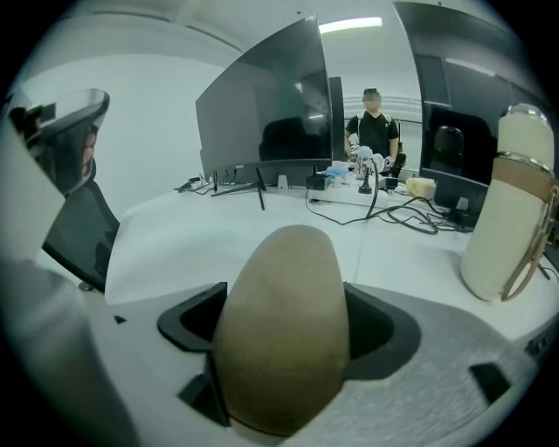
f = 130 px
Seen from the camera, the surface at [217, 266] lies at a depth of 174 millimeters.
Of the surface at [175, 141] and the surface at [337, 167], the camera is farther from the surface at [175, 141].
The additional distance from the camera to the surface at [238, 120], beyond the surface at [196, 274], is 182 millimeters.
